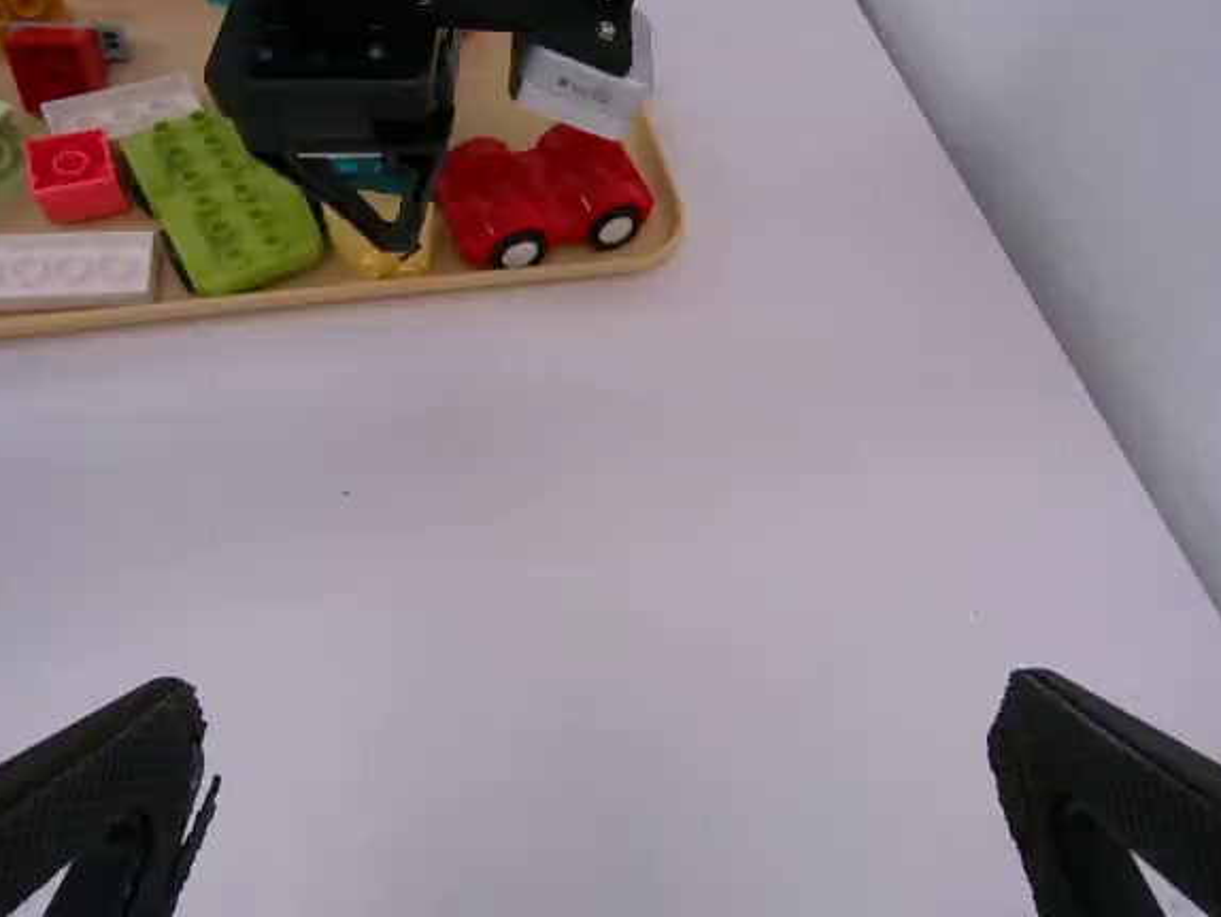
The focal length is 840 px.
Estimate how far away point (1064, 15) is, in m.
0.42
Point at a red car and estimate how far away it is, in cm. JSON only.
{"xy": [513, 205], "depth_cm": 36.5}
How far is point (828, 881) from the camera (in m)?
0.28
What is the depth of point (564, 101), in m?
0.26
